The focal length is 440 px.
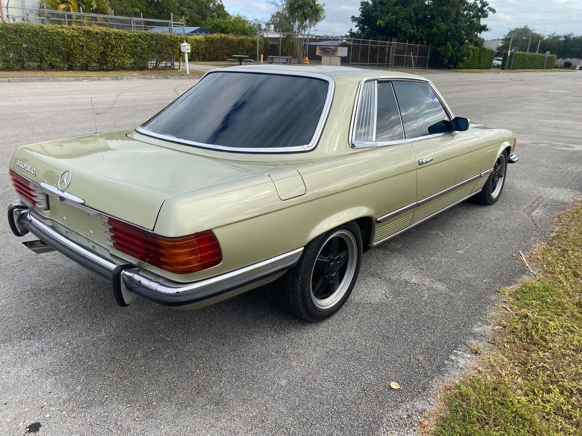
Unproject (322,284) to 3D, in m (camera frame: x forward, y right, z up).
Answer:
(2.93, 0.21, -0.44)

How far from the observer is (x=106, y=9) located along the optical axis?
3186 cm

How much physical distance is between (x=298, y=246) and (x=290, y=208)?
0.26 m

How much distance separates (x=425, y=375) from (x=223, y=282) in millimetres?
1255

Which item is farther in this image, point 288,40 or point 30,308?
point 288,40

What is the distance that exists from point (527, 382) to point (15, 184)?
11.2 feet

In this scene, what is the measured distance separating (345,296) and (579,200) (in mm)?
4254

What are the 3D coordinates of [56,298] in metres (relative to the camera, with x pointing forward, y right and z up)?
(3.02, -1.60, -0.55)

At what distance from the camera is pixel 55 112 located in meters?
9.59

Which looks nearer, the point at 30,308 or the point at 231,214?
the point at 231,214

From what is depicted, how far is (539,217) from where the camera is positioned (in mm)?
5023

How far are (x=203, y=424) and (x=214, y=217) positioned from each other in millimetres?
989

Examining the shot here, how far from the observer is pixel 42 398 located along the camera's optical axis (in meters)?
2.20

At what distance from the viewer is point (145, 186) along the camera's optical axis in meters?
2.18

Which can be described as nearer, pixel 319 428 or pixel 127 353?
pixel 319 428

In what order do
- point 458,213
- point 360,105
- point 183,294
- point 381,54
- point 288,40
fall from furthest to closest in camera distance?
point 381,54
point 288,40
point 458,213
point 360,105
point 183,294

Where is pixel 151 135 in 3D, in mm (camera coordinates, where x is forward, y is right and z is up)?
(3086, -968, 573)

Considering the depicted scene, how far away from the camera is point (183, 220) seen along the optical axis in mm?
2008

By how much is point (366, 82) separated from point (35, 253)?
2.71m

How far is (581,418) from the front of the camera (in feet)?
7.27

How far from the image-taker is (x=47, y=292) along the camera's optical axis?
122 inches

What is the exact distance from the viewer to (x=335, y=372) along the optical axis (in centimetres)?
249

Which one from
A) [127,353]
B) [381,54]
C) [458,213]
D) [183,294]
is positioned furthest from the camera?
[381,54]
